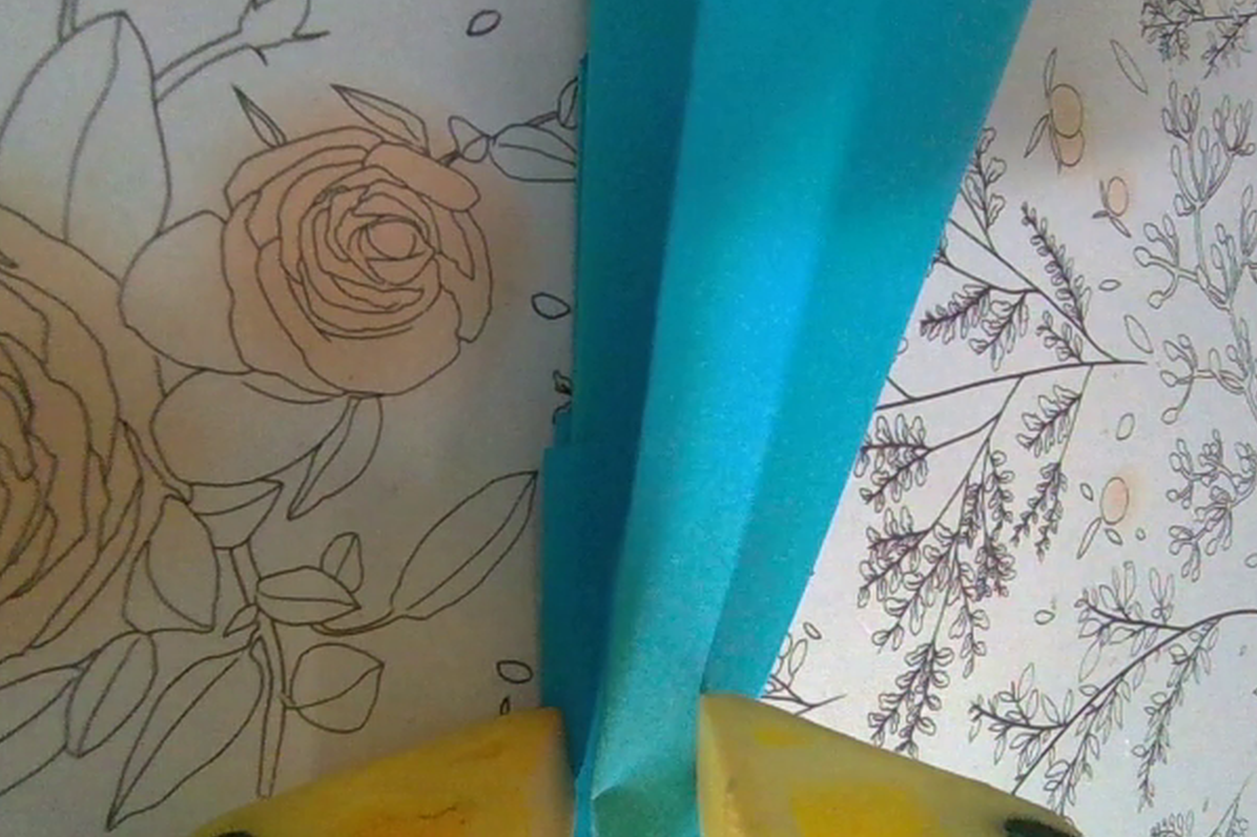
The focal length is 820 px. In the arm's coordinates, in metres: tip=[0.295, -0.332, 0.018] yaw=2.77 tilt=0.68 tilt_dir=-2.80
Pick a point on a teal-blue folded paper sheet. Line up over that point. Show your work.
Teal-blue folded paper sheet: pixel (772, 354)
Going straight down, the gripper lands at: (626, 738)
Error right in the picture ≈ 0.018 m
Error up in the picture ≈ 0.045 m
Picture right, in the arm's axes = (cos(yaw), sin(yaw)) = (cos(2.77), sin(2.77)) = (-0.932, 0.363)
Picture up, in the arm's axes = (-sin(yaw), cos(yaw)) = (-0.363, -0.932)
Move = error right * picture right + error up * picture up = 0.018 * (-0.932, 0.363) + 0.045 * (-0.363, -0.932) = (-0.033, -0.035) m
Target = tip + move = (0.295, -0.332) + (-0.033, -0.035) = (0.262, -0.367) m
Length of the move = sqrt((-0.033)^2 + (-0.035)^2) = 0.048 m
Lined up before moving (within 0.02 m)? 0.048 >= 0.02, so no
